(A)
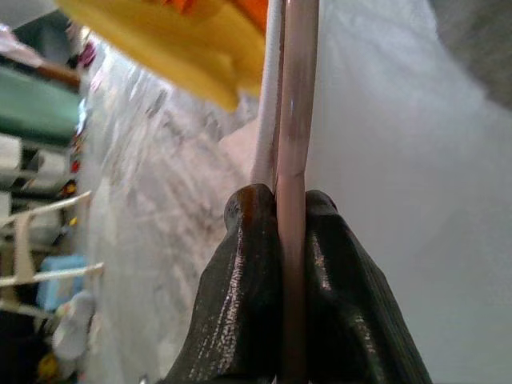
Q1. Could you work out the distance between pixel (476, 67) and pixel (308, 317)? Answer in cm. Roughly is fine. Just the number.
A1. 84

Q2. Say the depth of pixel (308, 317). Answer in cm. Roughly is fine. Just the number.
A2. 6

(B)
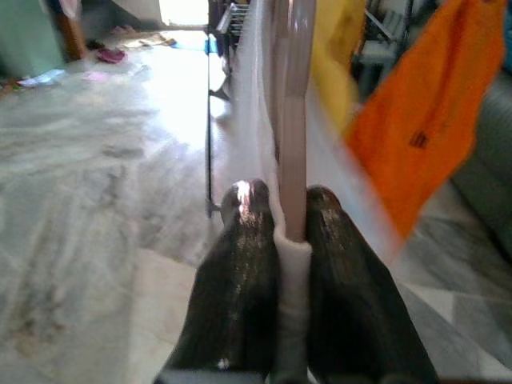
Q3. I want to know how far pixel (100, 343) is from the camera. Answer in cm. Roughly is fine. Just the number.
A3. 78

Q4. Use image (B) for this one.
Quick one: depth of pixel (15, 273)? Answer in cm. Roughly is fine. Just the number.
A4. 90

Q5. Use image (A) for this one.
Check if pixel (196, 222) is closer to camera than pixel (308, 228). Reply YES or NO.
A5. NO.

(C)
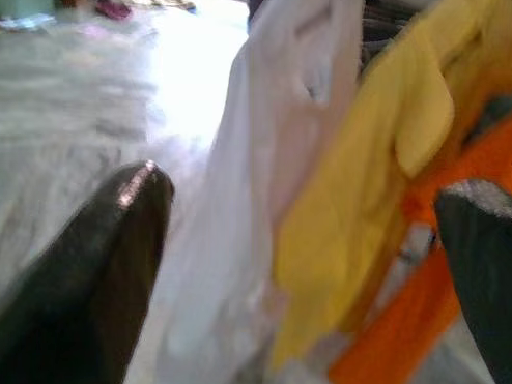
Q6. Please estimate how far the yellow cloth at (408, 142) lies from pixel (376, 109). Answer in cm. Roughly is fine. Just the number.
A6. 5

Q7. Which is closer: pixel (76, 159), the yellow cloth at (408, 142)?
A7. yellow cloth at (408, 142)

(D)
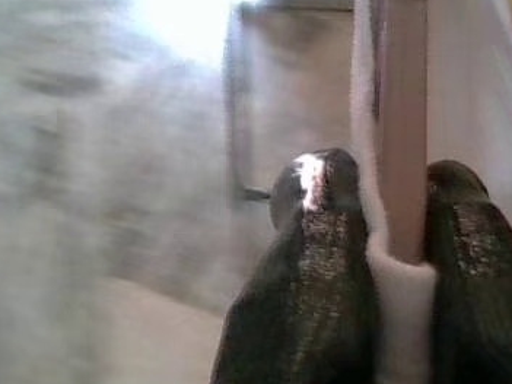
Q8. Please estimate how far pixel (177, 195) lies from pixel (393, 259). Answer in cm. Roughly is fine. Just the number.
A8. 102

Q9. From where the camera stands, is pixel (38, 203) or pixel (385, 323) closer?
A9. pixel (385, 323)

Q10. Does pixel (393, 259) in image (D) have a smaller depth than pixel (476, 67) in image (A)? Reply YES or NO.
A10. YES.

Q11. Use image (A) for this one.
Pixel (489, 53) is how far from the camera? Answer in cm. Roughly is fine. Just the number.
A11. 69

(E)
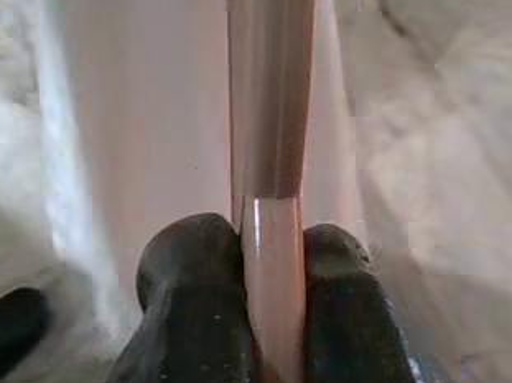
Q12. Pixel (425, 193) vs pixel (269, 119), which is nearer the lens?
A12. pixel (269, 119)

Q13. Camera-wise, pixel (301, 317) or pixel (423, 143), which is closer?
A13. pixel (301, 317)

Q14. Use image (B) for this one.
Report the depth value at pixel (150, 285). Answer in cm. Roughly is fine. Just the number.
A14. 89

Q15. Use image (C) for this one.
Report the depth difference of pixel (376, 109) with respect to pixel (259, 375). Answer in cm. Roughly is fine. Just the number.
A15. -45

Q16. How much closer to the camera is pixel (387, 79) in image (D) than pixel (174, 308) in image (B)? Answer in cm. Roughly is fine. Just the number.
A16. 77

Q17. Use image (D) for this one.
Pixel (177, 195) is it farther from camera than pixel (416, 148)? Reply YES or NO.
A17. YES.

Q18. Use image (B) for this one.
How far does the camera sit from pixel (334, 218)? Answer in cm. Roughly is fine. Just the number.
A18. 7

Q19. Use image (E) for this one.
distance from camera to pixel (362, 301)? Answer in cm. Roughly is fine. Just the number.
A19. 7

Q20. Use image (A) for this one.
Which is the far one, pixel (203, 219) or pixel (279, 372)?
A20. pixel (203, 219)

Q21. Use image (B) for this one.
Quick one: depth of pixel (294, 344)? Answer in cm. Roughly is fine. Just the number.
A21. 7

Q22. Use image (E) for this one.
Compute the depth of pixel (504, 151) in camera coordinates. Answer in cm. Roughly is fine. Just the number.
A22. 86

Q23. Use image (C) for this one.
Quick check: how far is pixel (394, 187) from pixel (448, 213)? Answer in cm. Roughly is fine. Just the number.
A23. 37

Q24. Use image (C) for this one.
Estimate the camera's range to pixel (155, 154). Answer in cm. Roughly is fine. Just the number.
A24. 134

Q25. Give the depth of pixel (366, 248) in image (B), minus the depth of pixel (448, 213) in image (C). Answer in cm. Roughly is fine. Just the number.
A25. -3

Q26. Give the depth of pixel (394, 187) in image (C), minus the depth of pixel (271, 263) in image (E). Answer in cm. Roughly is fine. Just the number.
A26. 37

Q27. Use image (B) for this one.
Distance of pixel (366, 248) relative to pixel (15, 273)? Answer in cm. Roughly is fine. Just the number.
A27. 112

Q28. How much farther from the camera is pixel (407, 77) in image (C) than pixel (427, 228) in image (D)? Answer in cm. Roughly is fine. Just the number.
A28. 32

